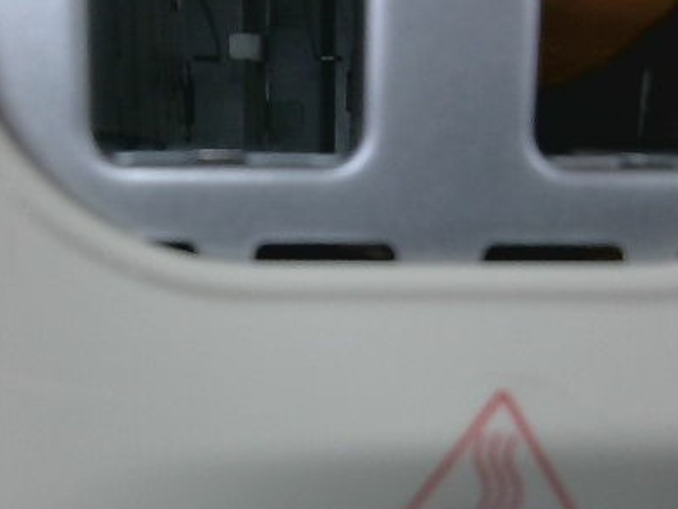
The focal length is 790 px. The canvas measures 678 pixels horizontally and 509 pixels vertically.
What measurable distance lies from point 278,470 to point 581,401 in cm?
3.0

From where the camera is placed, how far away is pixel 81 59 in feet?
0.241

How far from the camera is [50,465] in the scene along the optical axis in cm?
7.4

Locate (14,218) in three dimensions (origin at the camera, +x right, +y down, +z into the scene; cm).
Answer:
(-3.0, -0.3, 7.2)

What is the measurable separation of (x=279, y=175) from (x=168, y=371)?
21 millimetres

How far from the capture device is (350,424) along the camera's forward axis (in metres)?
0.075

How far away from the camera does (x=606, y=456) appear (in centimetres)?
7.6

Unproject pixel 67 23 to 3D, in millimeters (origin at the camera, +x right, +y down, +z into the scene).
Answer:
(-25, -21, 73)

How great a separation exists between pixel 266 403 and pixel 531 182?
0.109 feet

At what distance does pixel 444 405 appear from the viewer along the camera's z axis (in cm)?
7.5

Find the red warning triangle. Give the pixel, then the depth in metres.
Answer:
(495, 472), 0.075 metres

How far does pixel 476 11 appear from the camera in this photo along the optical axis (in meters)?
0.075

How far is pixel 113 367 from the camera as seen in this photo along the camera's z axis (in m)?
0.073

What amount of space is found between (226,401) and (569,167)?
4.0 centimetres

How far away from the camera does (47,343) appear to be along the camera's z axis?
0.073 metres
